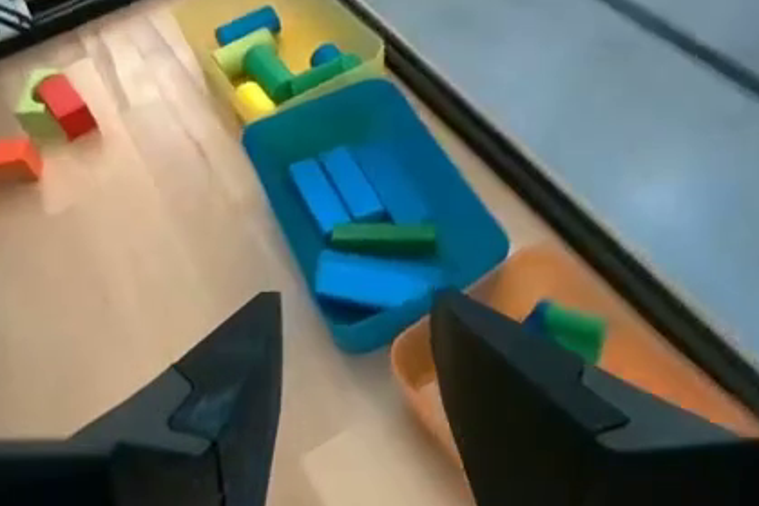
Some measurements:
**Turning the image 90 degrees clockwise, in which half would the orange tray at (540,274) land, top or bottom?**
bottom

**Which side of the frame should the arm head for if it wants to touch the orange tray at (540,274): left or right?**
right

